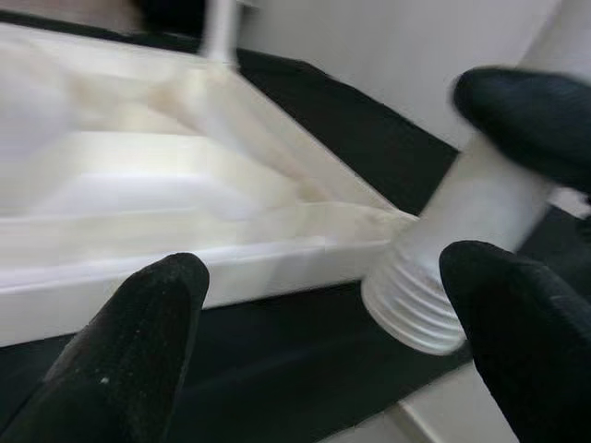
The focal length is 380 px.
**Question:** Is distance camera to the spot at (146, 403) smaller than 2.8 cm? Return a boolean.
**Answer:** False

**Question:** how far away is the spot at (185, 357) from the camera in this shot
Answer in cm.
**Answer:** 8.1

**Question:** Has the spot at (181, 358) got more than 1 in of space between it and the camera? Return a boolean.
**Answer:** True

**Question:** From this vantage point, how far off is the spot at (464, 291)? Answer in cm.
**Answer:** 8.7

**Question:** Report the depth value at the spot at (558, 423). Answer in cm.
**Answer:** 6.2

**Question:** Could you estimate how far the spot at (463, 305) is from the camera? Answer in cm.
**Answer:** 8.8

